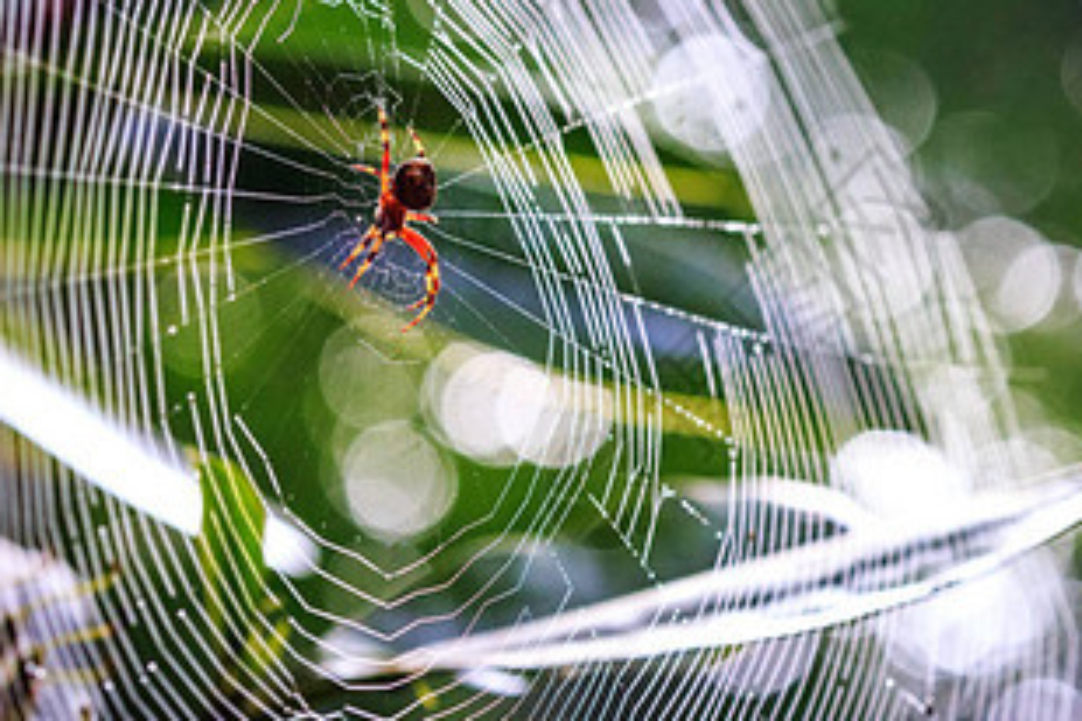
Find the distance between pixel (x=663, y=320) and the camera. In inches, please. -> 13.3 inches
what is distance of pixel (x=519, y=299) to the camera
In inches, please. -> 13.2 inches
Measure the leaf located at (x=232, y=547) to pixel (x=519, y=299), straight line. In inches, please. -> 2.8 inches
